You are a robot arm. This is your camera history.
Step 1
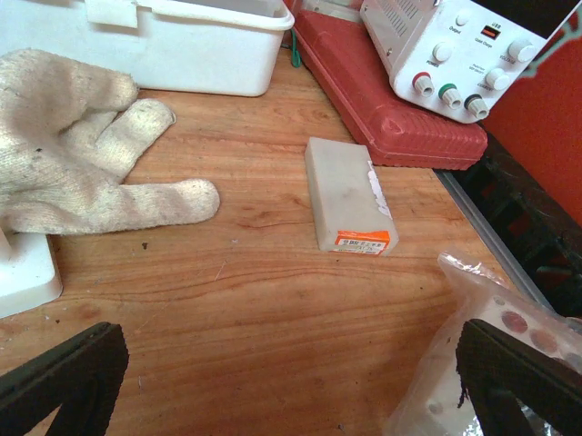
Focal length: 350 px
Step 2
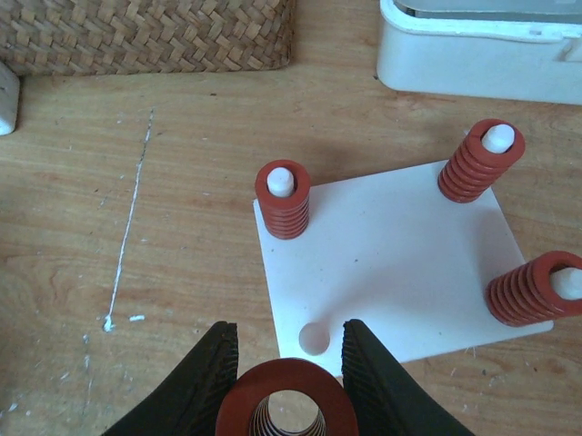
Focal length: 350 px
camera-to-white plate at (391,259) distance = 222mm
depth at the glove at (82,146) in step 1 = 228mm
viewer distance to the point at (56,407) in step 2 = 213mm
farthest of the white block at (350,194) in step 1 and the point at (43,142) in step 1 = the white block at (350,194) in step 1
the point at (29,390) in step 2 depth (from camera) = 217mm
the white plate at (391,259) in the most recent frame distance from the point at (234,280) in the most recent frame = 104mm
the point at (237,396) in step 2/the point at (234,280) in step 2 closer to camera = the point at (237,396) in step 2
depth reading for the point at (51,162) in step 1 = 165mm
